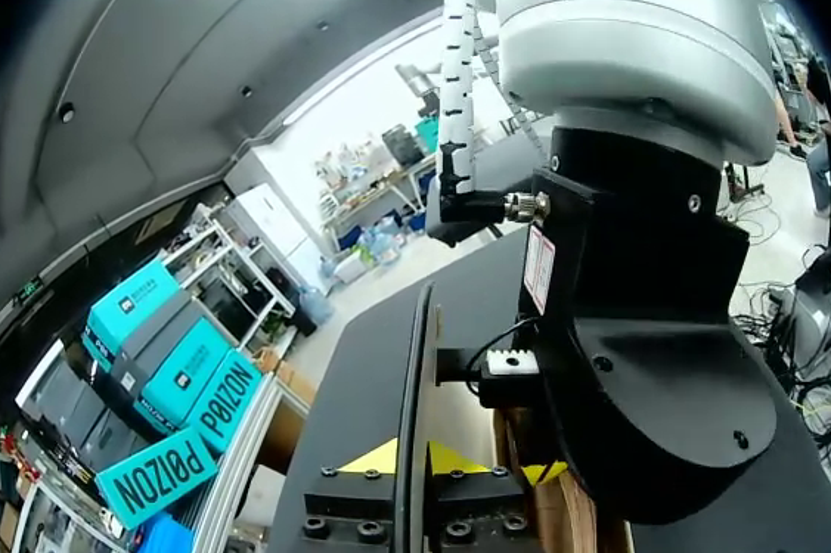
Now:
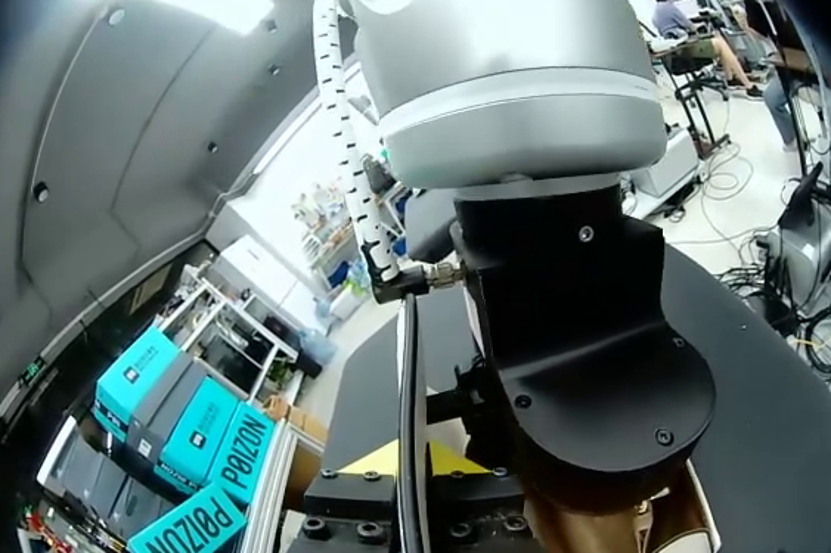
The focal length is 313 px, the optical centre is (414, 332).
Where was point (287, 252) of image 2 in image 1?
[302, 207]
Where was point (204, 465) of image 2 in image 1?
[185, 407]
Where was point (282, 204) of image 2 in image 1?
[306, 159]
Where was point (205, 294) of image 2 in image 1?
[214, 235]
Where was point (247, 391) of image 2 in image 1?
[238, 338]
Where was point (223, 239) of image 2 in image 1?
[241, 184]
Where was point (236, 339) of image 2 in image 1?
[237, 285]
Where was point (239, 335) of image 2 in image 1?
[240, 281]
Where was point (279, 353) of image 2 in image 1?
[277, 305]
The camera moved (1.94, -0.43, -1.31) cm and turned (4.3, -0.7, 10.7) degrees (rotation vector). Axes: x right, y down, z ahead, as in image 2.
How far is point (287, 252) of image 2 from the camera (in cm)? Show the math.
Match in image 1: (302, 207)
Lens distortion: too large to triangulate
Depth ~ 467.8 cm
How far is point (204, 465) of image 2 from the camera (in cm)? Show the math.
Match in image 1: (185, 407)
Lens distortion: too large to triangulate
Depth ~ 69.7 cm
